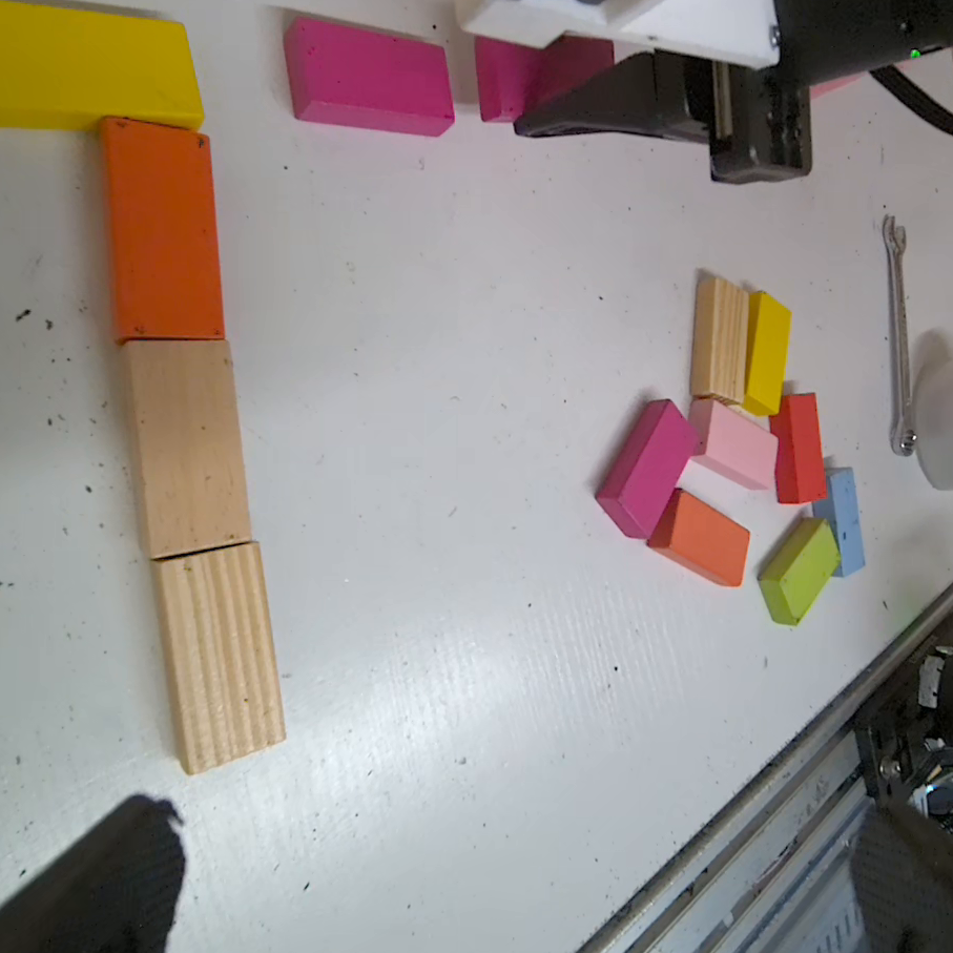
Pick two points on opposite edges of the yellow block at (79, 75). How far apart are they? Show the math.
Actual size ≈ 3.2 cm
Edges: (77, 130), (83, 10)
Size in the image = √((83 − 77)² + (130 − 10)²) = 120 px
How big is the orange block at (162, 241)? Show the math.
Actual size ≈ 6.0 cm
Edges: (154, 124), (170, 339)
Size in the image = √((170 − 154)² + (339 − 124)²) = 216 px
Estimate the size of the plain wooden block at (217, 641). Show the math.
Actual size ≈ 5.9 cm
Edges: (205, 552), (234, 759)
Size in the image = √((234 − 205)² + (759 − 552)²) = 209 px
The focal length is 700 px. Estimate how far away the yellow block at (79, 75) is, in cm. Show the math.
Distance = focal length × actual size ÷ size in the image = 700 × 3.2 ÷ 120 = 18.7 cm
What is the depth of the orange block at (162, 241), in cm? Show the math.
Distance = focal length × actual size ÷ size in the image = 700 × 6.0 ÷ 216 = 19.4 cm
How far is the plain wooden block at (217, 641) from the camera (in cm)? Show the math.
Distance = focal length × actual size ÷ size in the image = 700 × 5.9 ÷ 209 = 19.8 cm
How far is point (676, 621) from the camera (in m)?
0.352
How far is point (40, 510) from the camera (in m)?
0.198
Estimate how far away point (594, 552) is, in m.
0.323
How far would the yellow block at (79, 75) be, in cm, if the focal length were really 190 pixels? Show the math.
Distance = focal length × actual size ÷ size in the image = 190 × 3.2 ÷ 120 = 5.1 cm
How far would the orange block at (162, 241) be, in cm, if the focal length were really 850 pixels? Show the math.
Distance = focal length × actual size ÷ size in the image = 850 × 6.0 ÷ 216 = 23.6 cm
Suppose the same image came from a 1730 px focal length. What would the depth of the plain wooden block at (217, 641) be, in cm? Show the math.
Distance = focal length × actual size ÷ size in the image = 1730 × 5.9 ÷ 209 = 48.8 cm
